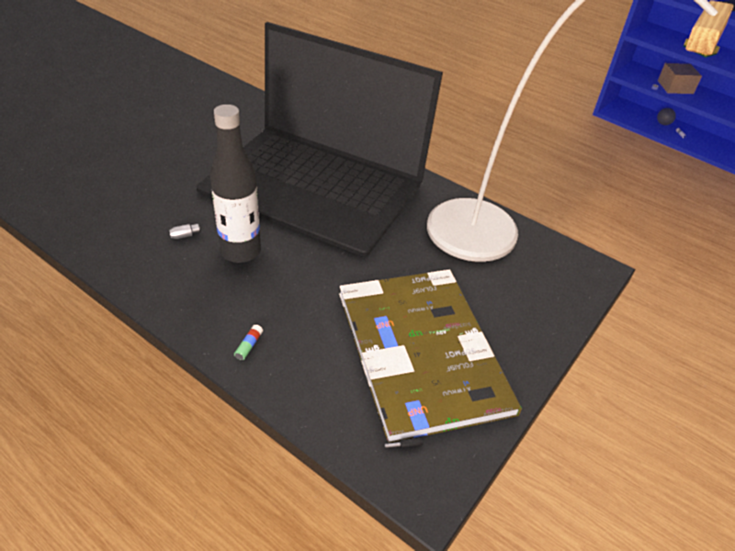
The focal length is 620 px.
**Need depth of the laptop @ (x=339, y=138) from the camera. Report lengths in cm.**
108.8

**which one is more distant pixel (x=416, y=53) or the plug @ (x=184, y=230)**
pixel (x=416, y=53)

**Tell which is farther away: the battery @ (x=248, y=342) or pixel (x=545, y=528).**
pixel (x=545, y=528)

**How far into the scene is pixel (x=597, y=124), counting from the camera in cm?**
246.1

